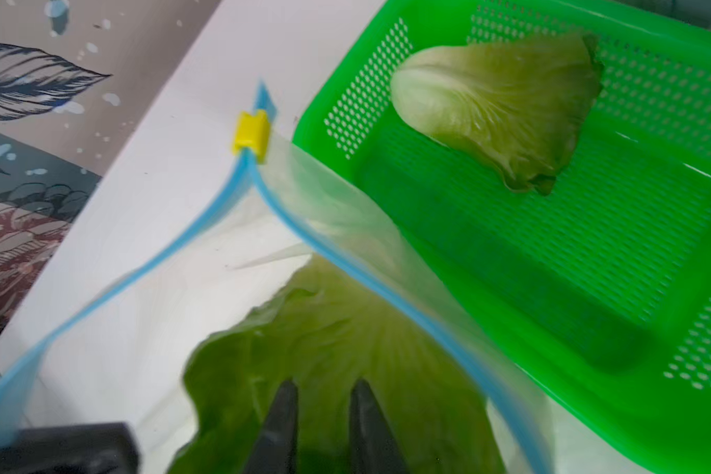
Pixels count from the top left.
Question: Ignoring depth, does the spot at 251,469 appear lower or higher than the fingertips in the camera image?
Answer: lower

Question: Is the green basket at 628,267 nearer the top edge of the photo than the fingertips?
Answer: yes

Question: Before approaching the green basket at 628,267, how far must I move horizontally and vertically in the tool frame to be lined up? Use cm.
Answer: right by 27.0 centimeters, then down by 10.1 centimeters

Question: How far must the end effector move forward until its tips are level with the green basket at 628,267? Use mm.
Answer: approximately 190 millimeters

